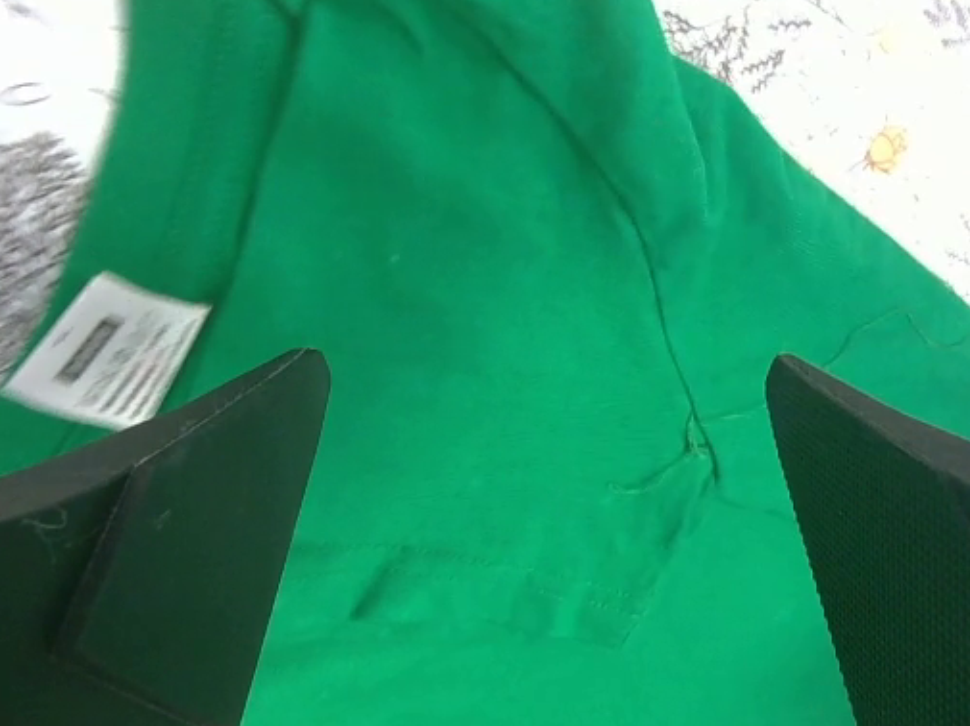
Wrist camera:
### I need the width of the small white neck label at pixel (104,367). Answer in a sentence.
The real width of the small white neck label at pixel (104,367) is roughly 26 millimeters.

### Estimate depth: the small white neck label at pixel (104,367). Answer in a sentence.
Relative to the camera, the small white neck label at pixel (104,367) sits at a depth of 159 millimeters.

